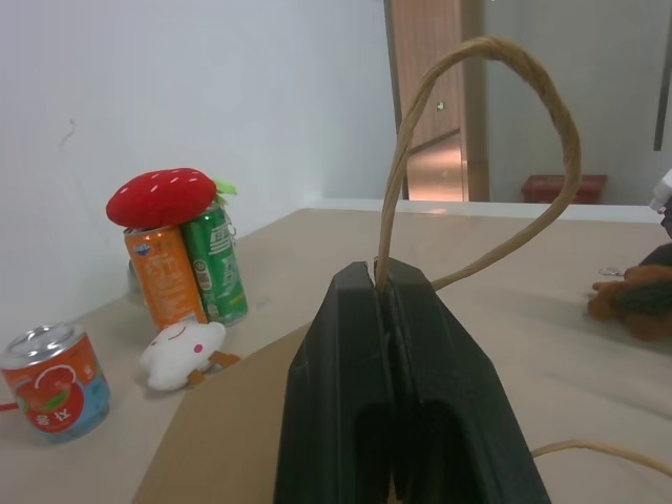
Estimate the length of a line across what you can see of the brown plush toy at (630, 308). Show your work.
Real span ≈ 6.0 cm
Endpoints: (630, 269), (630, 332)
Span in pixels = 332 - 269 = 63 px
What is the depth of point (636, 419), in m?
0.281
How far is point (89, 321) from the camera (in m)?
0.562
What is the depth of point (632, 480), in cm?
24.1
